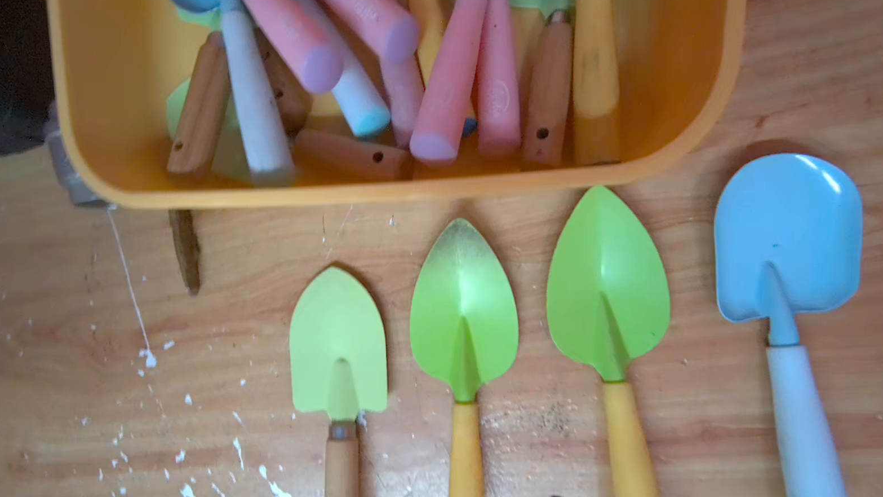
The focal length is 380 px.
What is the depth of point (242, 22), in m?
0.231
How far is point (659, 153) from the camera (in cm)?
16.9
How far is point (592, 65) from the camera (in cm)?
20.6
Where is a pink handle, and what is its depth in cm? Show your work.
Position in the image: (439, 123)
Opposite edges: (434, 65), (474, 75)
Apparent span = √((474 - 434)² + (75 - 65)²) = 41 px
Real span ≈ 2.2 cm
Distance from the camera = focal length · real span / apparent span = 380 · 2.2 / 41 = 20.4 cm
